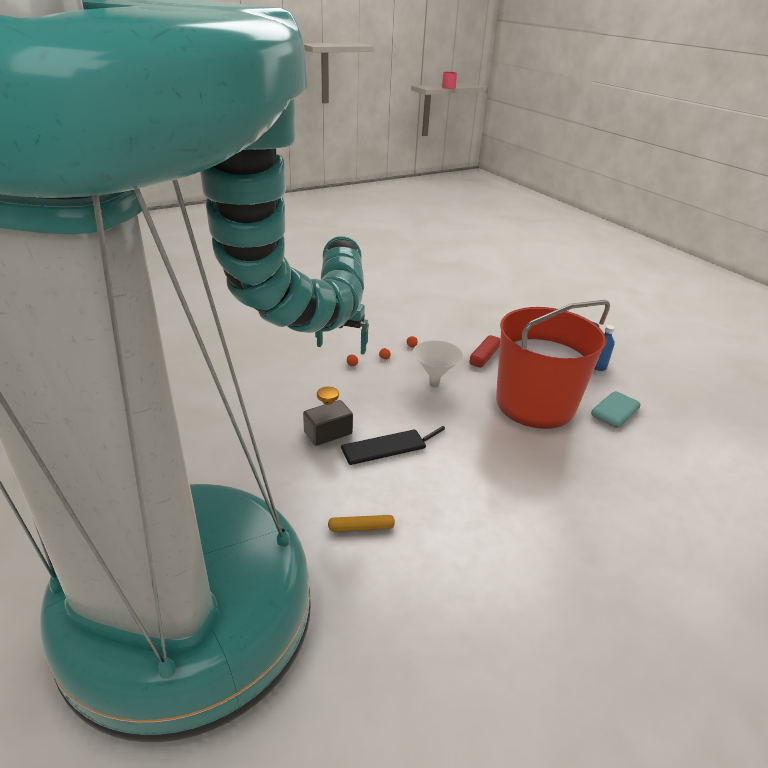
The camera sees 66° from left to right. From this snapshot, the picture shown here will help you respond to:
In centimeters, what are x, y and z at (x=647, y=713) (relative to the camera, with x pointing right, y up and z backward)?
(54.8, -68.5, -123.4)

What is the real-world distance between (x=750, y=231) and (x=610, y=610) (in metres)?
2.493

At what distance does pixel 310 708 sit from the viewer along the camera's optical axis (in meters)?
1.213

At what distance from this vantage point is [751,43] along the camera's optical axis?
9.279 ft

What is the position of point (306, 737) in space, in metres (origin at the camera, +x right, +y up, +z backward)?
(-0.152, -0.695, -1.167)

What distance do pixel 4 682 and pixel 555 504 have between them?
1397 millimetres

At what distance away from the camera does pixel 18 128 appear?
0.504m

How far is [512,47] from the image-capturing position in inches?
160.95

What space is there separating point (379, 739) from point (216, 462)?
3.038 feet

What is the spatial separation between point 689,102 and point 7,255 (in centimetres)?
349.0

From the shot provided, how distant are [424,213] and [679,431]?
7.402 ft

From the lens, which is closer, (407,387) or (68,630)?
(68,630)

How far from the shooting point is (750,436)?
2018 mm

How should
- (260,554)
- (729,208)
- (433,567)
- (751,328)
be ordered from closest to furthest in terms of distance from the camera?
1. (260,554)
2. (433,567)
3. (751,328)
4. (729,208)

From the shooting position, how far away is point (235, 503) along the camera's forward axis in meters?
1.397

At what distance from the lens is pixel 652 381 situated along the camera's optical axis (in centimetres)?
227.2

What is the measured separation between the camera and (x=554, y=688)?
1.269m

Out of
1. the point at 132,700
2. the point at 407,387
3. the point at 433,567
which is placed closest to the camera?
the point at 132,700

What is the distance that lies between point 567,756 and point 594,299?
2.127m

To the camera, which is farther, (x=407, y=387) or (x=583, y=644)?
(x=407, y=387)

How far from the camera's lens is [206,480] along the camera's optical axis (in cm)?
173.4

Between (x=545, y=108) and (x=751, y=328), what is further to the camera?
(x=545, y=108)

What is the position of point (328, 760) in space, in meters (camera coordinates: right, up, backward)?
(-0.106, -0.719, -1.134)
